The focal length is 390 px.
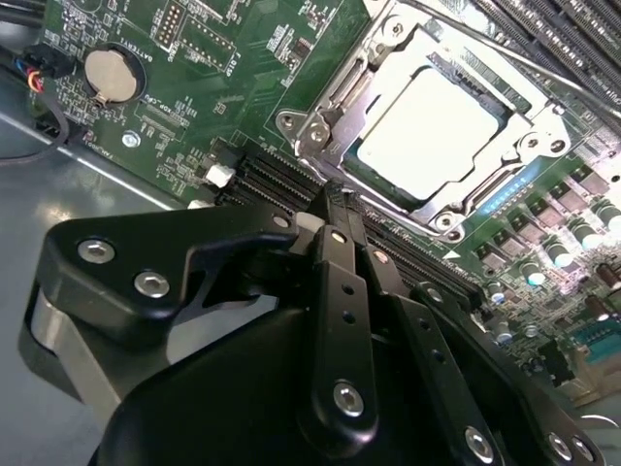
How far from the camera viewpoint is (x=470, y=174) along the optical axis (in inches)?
6.20

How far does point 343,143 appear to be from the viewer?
0.502ft

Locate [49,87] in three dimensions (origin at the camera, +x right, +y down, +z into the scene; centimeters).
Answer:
(-10.7, -5.9, 15.7)

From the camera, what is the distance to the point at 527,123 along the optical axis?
14.3 cm

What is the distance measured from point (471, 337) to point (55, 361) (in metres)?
0.10

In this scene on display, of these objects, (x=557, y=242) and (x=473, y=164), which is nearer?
(x=473, y=164)

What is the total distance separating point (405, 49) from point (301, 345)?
10.7 centimetres

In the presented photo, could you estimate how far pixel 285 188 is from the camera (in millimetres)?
173

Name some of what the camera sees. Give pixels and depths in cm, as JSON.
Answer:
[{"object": "thin metal locking lever", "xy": [487, 187], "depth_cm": 16.2}, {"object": "coin battery", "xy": [108, 74], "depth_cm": 14.6}, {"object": "cpu cover", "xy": [332, 94], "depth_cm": 14.4}]

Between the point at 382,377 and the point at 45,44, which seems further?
the point at 45,44

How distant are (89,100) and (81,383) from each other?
0.13m

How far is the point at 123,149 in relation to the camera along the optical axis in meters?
0.17

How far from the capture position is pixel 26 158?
0.14 meters

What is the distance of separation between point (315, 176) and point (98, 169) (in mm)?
97

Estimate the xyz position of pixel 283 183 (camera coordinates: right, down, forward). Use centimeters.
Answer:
(-1.1, -2.1, 17.2)

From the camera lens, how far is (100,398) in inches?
2.50

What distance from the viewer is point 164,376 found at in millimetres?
60

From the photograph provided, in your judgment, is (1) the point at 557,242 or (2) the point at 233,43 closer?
(2) the point at 233,43
